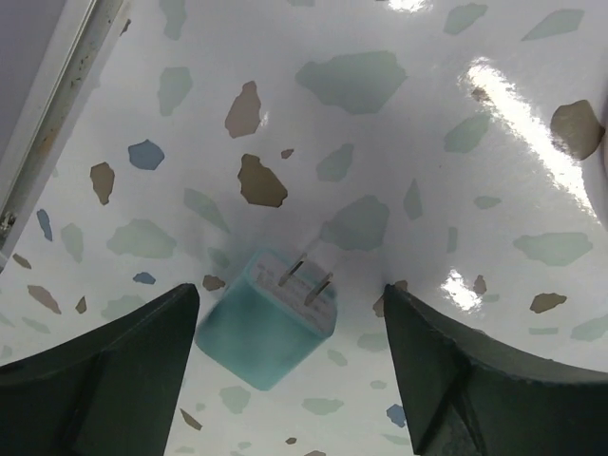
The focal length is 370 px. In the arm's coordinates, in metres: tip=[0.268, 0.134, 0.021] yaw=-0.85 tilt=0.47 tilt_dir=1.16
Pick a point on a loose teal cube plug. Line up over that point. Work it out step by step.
Loose teal cube plug: pixel (261, 332)
Where the gripper would land: (289, 292)
Gap right in the image ≈ -0.007 m
Gap up in the image ≈ -0.010 m
Image right, in the arm's axes = (cos(yaw), sin(yaw)) = (cos(-0.85), sin(-0.85)) = (0.660, -0.751)
Image up, in the arm's axes = (-sin(yaw), cos(yaw)) = (0.751, 0.660)
Move = gap right · image right + gap up · image up = -0.007 · (0.660, -0.751) + (-0.010) · (0.751, 0.660) = (-0.012, -0.001) m
Goal = tip + move = (0.268, 0.134) + (-0.012, -0.001) = (0.256, 0.133) m
Distance to move = √((-0.012)² + (-0.001)²) = 0.012 m
Lined up before moving (within 0.02 m)? 0.012 < 0.02, so yes
